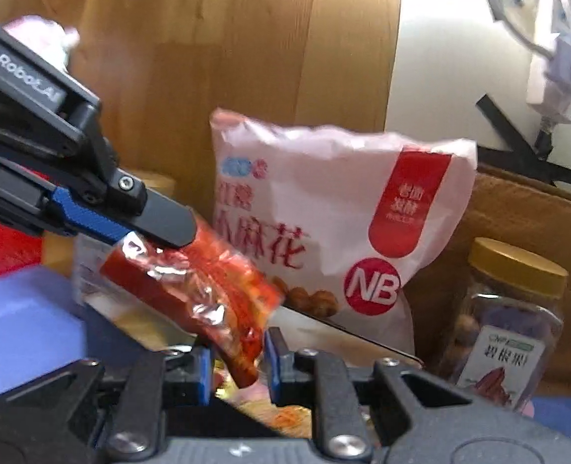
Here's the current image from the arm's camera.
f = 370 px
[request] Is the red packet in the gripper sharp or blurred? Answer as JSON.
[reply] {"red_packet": "blurred"}
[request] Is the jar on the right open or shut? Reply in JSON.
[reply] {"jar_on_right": "shut"}
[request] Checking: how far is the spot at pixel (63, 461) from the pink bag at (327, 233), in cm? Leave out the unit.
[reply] 25.6
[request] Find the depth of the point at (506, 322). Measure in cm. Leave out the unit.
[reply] 23.1
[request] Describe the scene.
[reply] A black gripper holds a shiny red packet above a box with other packets in it. Behind the box stands a large pale pink and white bag with red lettering, and a clear jar with a gold-coloured lid is to the right. There is a wooden surface in the background.
